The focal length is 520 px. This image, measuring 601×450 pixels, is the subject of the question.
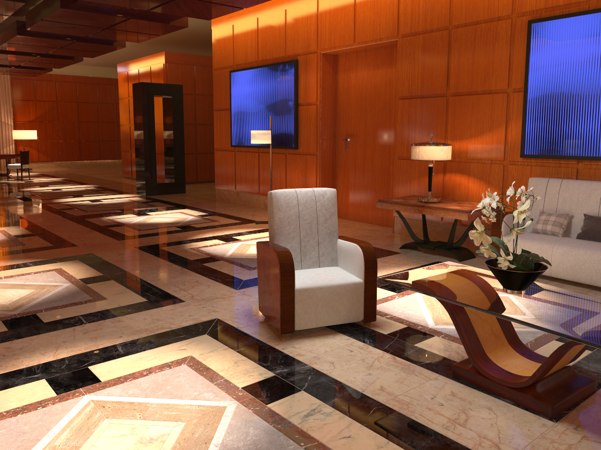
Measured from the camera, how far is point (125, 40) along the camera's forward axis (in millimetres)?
10685

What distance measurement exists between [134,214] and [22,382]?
6.23m

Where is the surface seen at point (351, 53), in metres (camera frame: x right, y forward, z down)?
(0.79, 8.07, -2.35)

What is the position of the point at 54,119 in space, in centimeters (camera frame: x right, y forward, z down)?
(-988, 2093, -340)

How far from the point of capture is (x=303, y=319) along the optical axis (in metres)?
3.54

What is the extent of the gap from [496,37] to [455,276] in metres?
3.67

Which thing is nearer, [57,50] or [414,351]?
[414,351]

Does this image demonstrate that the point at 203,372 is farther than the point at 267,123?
No

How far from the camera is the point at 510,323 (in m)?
3.19

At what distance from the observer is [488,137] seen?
6.02m

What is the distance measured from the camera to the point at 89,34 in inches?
394

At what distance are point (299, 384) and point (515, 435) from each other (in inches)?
43.8

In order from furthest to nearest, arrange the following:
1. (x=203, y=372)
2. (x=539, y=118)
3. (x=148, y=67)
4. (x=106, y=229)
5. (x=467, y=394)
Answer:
1. (x=148, y=67)
2. (x=106, y=229)
3. (x=539, y=118)
4. (x=203, y=372)
5. (x=467, y=394)

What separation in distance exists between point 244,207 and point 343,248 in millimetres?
6061

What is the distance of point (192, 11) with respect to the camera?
8.12 meters

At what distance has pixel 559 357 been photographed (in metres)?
2.54

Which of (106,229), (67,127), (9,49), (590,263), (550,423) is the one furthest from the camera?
(67,127)

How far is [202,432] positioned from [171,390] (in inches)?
18.3

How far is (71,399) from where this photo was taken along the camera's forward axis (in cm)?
273

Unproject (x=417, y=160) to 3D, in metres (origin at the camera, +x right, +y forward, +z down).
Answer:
(1.53, 6.83, -0.57)

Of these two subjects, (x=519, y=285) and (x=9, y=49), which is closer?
(x=519, y=285)

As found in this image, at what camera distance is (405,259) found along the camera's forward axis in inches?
227

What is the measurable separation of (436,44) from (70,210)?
6892 millimetres
